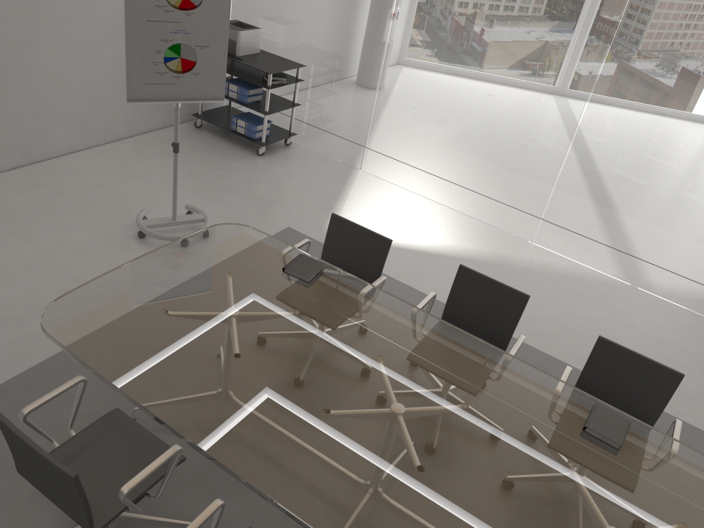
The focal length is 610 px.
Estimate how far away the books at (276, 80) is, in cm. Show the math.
Edge pixels: (262, 81), (287, 79)
Real span ≈ 24.3 cm
Span in the image = √((287 - 262)² + (81 - 79)²) = 25 px
Depth = focal length · real span / span in the image = 610 · 24.3 / 25 = 592.9 cm
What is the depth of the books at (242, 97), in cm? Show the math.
Edge pixels: (227, 95), (262, 98)
Real span ≈ 35.5 cm
Span in the image = √((262 - 227)² + (98 - 95)²) = 35 px
Depth = focal length · real span / span in the image = 610 · 35.5 / 35 = 618.7 cm
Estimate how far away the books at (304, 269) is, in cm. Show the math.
Edge pixels: (283, 271), (324, 264)
Real span ≈ 22.2 cm
Span in the image = √((324 - 283)² + (271 - 264)²) = 42 px
Depth = focal length · real span / span in the image = 610 · 22.2 / 42 = 322.4 cm
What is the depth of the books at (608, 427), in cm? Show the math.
Edge pixels: (587, 418), (626, 436)
Real span ≈ 18.6 cm
Span in the image = √((626 - 587)² + (436 - 418)²) = 43 px
Depth = focal length · real span / span in the image = 610 · 18.6 / 43 = 263.9 cm
